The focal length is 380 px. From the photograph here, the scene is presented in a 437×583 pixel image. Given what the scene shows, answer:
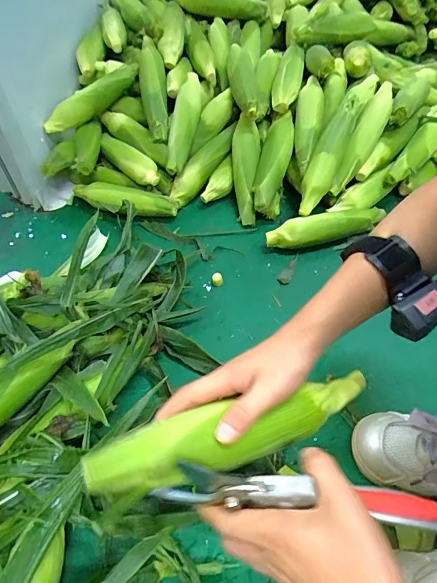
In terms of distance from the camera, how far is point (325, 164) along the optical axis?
695 mm

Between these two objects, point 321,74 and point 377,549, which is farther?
point 321,74

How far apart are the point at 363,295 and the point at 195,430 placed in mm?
185

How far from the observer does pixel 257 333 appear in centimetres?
61.8

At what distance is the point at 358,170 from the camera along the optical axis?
736mm

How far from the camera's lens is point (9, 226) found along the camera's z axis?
0.787m

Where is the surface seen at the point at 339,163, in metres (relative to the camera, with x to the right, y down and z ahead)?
(0.228, -0.241, 0.710)

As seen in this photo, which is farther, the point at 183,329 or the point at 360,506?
the point at 183,329

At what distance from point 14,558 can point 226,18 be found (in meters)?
1.148

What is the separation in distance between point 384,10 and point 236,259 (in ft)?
3.191

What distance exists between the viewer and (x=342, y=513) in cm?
23.3

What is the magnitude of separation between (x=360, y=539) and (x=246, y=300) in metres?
0.454

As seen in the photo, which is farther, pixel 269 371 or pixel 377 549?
pixel 269 371

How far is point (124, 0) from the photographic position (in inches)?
33.16

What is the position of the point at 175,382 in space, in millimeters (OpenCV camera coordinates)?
(-65, 138, 571)

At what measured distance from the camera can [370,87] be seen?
76.7 cm

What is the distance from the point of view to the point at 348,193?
74.8 cm

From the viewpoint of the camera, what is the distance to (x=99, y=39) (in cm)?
81.6

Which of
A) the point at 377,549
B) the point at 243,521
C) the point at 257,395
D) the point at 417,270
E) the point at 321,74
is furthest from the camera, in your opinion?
the point at 321,74

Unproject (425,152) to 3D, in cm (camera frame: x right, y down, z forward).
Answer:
(41.1, -27.6, 75.0)

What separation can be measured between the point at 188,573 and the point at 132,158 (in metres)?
0.717

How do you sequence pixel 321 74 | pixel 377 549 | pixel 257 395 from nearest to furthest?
1. pixel 377 549
2. pixel 257 395
3. pixel 321 74

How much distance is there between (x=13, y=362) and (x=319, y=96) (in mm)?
753
